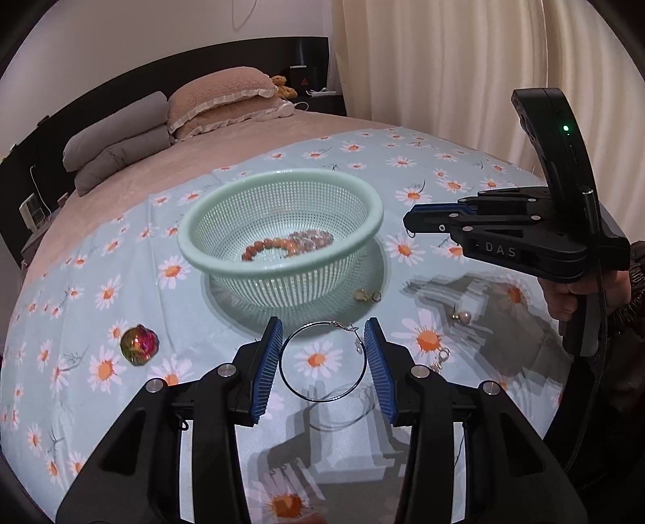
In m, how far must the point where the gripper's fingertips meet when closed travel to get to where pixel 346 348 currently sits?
0.086

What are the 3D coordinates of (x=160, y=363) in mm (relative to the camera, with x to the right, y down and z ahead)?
(-159, 100, 192)

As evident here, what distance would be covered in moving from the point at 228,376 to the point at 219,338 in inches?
6.47

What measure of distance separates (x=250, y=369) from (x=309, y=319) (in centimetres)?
15.9

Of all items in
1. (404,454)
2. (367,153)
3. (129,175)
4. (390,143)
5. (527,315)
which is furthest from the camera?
(129,175)

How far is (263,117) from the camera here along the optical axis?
41.59 inches

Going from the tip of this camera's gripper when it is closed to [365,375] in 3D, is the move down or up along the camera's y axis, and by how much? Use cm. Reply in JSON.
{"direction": "down", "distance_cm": 5.6}

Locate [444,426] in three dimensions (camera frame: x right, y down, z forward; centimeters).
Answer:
(3.2, 4.3, 4.9)

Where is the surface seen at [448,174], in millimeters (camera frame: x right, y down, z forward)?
(256, -178, 438)

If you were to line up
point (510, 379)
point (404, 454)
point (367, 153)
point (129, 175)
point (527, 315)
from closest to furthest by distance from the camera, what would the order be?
1. point (404, 454)
2. point (510, 379)
3. point (527, 315)
4. point (367, 153)
5. point (129, 175)

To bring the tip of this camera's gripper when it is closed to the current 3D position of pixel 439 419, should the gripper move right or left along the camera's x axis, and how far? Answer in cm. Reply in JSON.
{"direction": "right", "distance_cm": 3.2}

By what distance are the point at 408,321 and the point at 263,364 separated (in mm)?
176

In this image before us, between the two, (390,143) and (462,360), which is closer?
(462,360)

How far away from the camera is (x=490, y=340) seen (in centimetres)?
19.0

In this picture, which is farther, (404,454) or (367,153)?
(367,153)

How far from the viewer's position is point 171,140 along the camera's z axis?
1.016 meters

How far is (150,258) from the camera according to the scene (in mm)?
302

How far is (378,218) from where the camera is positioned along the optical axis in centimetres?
20.7

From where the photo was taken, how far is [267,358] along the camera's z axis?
85 millimetres

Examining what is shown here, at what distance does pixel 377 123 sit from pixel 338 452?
1.011m

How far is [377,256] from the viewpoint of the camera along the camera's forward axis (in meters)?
0.290

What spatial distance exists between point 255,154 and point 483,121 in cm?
105.3

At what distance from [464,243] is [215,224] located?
0.264m

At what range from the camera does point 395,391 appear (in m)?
0.068

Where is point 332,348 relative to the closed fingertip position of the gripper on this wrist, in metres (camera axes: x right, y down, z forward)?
(0.009, 0.040, 0.075)

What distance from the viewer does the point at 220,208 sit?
0.936 ft
